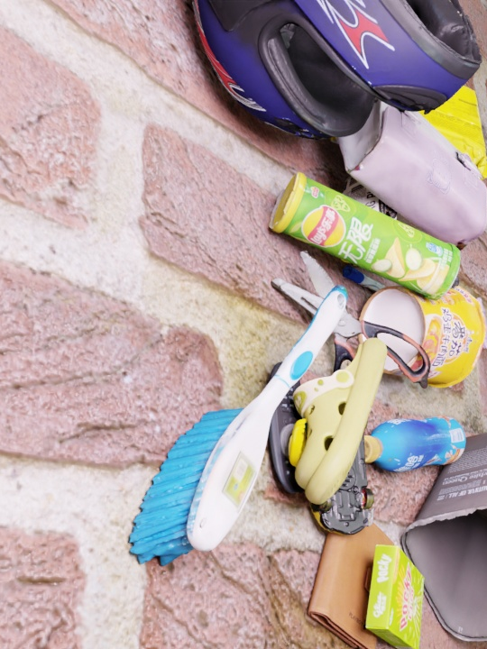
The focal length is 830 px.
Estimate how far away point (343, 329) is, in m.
0.94
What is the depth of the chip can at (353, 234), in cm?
95.0
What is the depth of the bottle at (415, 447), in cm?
102.0
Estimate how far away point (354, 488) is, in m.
0.87
